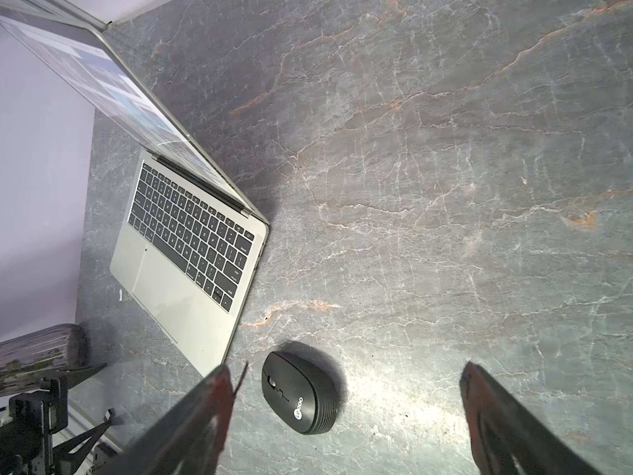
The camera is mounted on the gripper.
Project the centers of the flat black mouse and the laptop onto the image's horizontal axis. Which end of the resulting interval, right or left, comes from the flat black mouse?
right
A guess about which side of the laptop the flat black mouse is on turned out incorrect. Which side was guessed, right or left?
left
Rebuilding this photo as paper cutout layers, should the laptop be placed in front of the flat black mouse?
no
